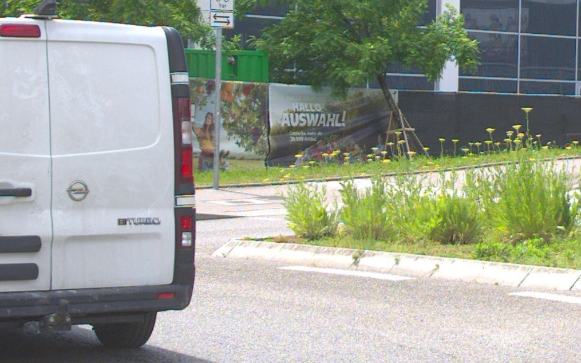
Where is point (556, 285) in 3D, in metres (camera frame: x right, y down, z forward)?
(2.11, 0.83, 15.53)

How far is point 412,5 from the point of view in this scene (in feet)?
120

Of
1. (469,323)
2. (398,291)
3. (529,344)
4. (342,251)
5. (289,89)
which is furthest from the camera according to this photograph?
(289,89)

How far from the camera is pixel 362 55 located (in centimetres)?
3642

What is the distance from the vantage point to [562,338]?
12.6 m

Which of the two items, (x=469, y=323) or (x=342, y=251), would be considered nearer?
(x=469, y=323)

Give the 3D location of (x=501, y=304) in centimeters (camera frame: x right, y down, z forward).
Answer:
(157, 91, 1458)

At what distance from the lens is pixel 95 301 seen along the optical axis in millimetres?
10582

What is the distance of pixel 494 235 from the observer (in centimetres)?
1852

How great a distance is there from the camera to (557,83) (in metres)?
51.5

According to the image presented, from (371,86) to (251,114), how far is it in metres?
2.24

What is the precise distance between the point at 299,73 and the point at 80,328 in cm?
2729

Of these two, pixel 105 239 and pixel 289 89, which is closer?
pixel 105 239

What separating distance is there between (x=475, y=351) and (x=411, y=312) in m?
2.01

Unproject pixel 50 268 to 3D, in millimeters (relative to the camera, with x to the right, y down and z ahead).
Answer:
(-1273, 457, 10482)

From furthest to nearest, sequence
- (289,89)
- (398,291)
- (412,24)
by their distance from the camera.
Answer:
1. (412,24)
2. (289,89)
3. (398,291)

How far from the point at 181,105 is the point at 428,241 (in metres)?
8.12

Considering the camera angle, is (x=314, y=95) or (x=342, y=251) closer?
(x=342, y=251)

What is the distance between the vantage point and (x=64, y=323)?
1041cm

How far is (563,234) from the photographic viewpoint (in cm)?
1813

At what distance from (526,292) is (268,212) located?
930 centimetres

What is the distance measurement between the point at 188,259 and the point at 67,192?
82cm

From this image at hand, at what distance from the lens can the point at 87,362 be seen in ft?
37.4
